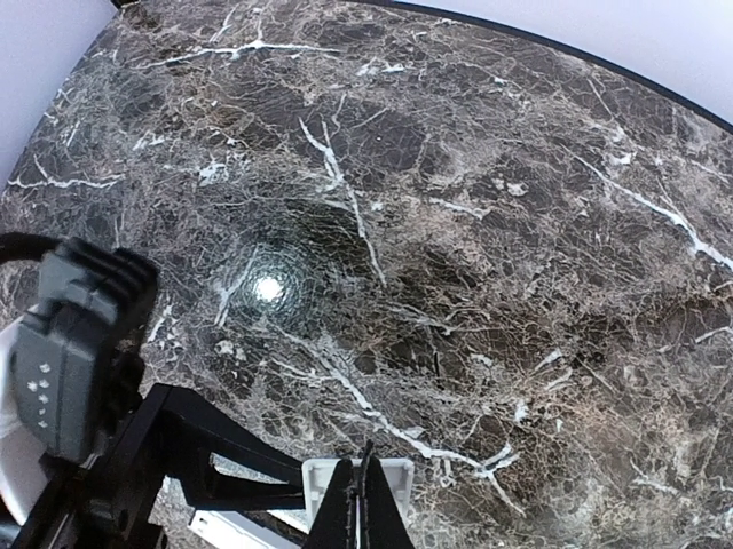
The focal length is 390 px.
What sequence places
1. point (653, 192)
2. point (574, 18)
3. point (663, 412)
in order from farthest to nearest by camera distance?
point (574, 18), point (653, 192), point (663, 412)

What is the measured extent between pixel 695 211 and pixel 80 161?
0.644m

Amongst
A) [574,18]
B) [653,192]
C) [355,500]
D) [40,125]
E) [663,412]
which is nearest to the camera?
[355,500]

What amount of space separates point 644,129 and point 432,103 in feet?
0.649

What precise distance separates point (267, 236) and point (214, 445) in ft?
0.639

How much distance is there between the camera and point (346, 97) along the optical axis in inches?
12.84

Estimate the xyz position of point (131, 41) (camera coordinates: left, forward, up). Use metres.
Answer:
(0.319, 0.427, 0.332)

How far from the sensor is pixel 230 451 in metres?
0.140

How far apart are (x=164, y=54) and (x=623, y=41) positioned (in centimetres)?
51.9

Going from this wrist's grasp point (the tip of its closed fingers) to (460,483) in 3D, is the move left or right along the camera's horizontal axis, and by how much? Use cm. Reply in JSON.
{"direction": "right", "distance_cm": 7.2}

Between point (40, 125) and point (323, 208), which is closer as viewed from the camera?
point (323, 208)

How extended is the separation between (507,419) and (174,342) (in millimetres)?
265

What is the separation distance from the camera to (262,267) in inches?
11.88

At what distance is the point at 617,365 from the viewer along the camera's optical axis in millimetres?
235

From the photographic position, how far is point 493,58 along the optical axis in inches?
12.23

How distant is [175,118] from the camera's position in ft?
1.188

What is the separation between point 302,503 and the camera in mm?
150

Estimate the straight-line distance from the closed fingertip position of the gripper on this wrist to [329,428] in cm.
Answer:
18.0

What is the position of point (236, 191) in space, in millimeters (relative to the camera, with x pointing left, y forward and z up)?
(103, 323, 72)

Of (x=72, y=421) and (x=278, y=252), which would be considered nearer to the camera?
(x=72, y=421)

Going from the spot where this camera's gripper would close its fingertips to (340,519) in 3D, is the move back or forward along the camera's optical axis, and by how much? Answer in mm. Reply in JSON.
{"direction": "back", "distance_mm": 28}

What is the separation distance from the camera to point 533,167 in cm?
28.1

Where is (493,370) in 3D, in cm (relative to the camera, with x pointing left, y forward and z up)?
(-9.4, 25.3, -6.5)

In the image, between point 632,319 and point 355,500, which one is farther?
point 632,319

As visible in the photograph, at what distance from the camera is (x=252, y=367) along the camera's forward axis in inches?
11.19

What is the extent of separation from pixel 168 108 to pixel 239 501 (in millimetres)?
388

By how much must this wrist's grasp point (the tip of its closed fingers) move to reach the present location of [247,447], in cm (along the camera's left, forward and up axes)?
(4.3, 4.8, -1.6)
